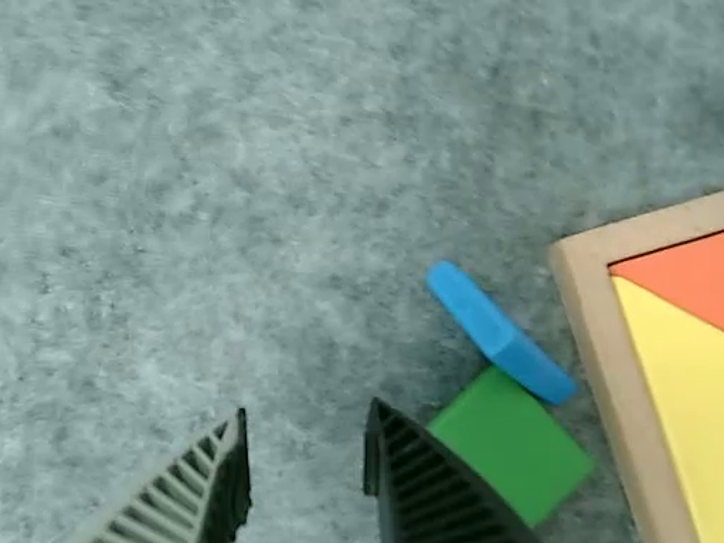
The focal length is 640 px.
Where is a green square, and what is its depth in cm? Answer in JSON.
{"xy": [498, 428], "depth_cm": 16.0}
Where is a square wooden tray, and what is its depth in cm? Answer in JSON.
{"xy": [583, 258], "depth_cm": 16.7}
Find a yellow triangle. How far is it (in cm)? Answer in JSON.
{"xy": [711, 383], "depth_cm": 16.4}
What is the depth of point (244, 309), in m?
0.172
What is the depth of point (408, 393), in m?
0.171
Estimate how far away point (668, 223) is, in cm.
16.8
